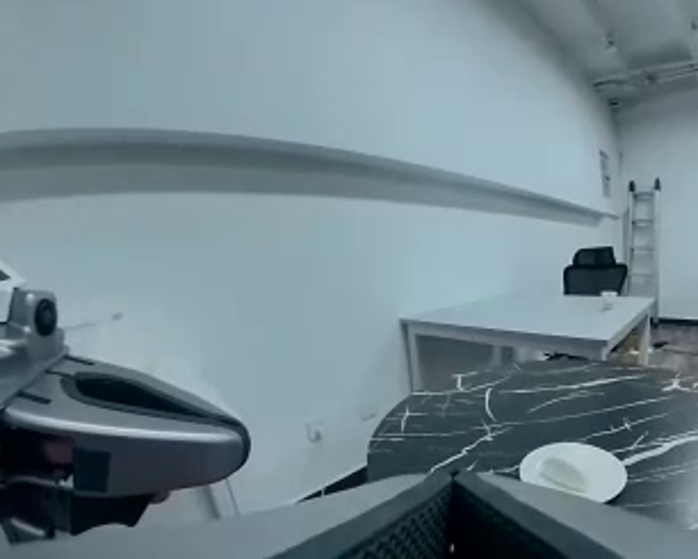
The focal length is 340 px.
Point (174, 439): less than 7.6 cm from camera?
No

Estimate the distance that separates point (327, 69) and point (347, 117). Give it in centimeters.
About 21 cm.

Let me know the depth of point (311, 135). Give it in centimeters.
The depth is 125 cm.

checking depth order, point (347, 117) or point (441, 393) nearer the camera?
Point (441, 393) is nearer.

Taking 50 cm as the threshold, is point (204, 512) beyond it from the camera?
Yes

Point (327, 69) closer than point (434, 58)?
Yes

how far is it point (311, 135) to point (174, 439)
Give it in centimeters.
That's roughly 126 cm.

